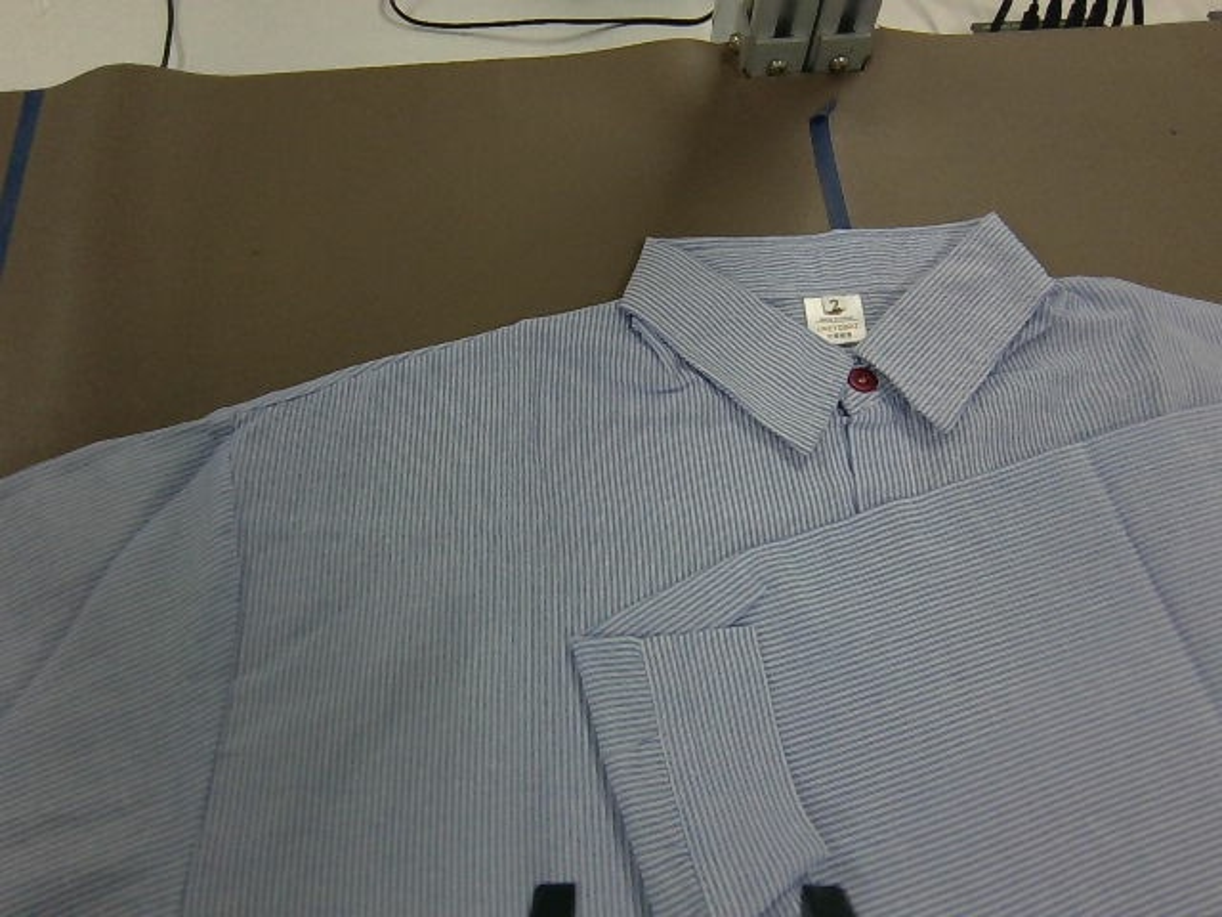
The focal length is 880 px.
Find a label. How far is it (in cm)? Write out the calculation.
Position in the image: (833, 316)
Endpoints: (808, 322), (863, 317)
Size in the image = √((863 - 808)² + (322 - 317)²) = 55 px
Physical size ≈ 2.5 cm
Depth = focal length · physical size / size in the image = 880 · 2.5 / 55 = 40.0 cm
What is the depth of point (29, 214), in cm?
41.2
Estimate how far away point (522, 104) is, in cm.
45.0
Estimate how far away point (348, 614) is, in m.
0.34
